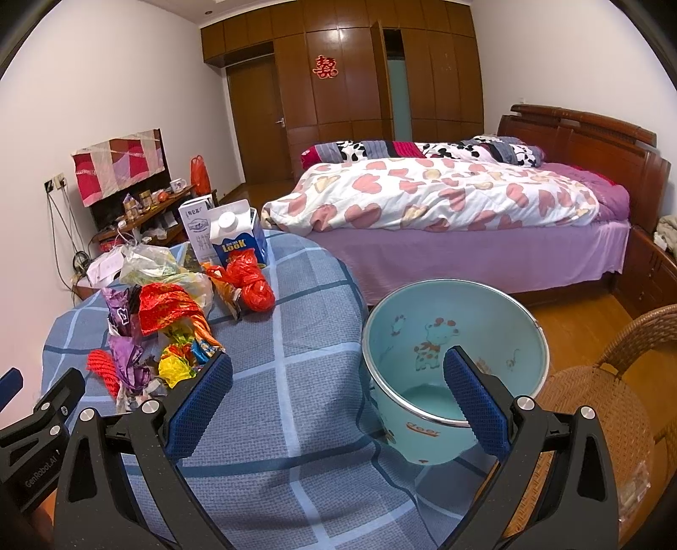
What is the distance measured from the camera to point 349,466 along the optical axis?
201mm

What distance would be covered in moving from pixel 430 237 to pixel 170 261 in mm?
758

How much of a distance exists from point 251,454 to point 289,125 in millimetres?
3485

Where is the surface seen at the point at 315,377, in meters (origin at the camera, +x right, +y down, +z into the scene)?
(-0.018, 0.091, 0.225)

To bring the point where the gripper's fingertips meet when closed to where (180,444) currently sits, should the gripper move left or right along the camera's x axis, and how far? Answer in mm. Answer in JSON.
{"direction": "left", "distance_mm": 48}

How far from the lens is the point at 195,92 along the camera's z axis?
7.336 ft

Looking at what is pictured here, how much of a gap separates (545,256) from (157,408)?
1.23 m

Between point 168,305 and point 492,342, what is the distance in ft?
1.38

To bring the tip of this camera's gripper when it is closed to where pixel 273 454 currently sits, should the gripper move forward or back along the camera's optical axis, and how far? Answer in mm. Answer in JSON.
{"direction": "forward", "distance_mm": 35}

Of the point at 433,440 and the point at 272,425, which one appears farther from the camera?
the point at 433,440

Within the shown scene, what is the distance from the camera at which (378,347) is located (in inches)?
12.94

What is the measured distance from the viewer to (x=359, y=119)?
282.7cm

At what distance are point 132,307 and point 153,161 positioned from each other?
6.505 ft

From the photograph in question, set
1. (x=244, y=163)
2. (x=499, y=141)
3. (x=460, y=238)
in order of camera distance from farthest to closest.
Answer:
1. (x=244, y=163)
2. (x=499, y=141)
3. (x=460, y=238)

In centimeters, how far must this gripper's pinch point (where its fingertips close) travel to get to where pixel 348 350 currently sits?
12.7

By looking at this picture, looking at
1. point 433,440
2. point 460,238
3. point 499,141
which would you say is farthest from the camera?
point 499,141

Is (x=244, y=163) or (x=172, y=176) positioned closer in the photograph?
(x=172, y=176)

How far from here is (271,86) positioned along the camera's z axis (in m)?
2.94

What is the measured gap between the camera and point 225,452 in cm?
16.3

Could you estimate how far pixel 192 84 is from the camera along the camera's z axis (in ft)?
6.96

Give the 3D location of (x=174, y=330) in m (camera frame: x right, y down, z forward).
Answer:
(-0.174, 0.057, 0.240)

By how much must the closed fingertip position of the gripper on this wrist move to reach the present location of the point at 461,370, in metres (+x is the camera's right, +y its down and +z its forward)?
(0.049, 0.000, -0.040)

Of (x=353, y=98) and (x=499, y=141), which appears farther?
(x=353, y=98)

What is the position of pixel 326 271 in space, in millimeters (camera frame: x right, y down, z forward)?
(-12, -9, 366)

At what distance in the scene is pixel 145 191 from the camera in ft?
4.47

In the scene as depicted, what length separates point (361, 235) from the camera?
0.84 metres

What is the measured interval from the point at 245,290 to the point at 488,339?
0.35 m
